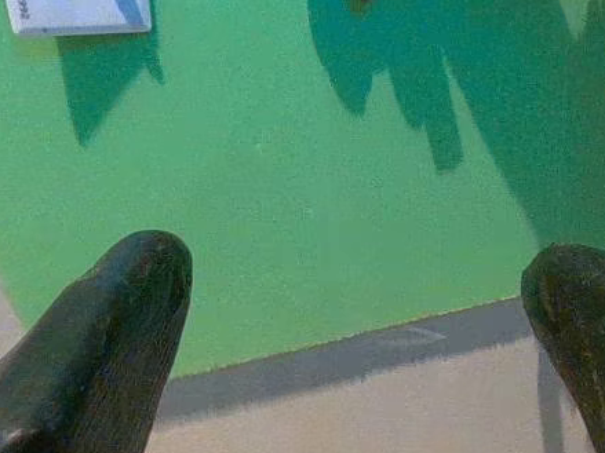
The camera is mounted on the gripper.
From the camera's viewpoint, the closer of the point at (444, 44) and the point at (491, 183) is the point at (444, 44).
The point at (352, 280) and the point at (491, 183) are 3.4in apart.
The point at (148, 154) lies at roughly 9.7in from the camera.
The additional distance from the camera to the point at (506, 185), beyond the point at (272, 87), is 1.7in.
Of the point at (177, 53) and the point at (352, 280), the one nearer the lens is the point at (177, 53).
